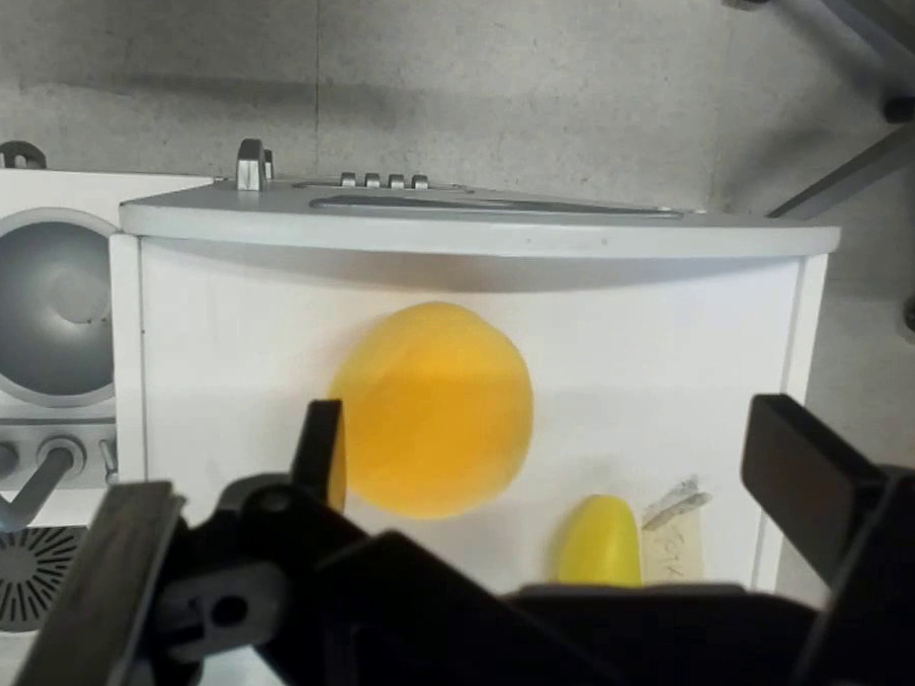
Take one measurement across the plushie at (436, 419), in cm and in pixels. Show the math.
Physical size ≈ 6.6 cm
Opposite edges: (413, 305), (456, 515)
Apparent size = sqrt((456 - 413)^2 + (515 - 305)^2) = 214 px
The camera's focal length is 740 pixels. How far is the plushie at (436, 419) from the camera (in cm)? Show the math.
Depth = focal length * physical size / apparent size = 740 * 6.6 / 214 = 22.8 cm
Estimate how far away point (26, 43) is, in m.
0.95
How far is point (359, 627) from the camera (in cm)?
9.0
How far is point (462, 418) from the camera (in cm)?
21.9
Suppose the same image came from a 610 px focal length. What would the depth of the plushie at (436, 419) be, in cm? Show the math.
Depth = focal length * physical size / apparent size = 610 * 6.6 / 214 = 18.8 cm
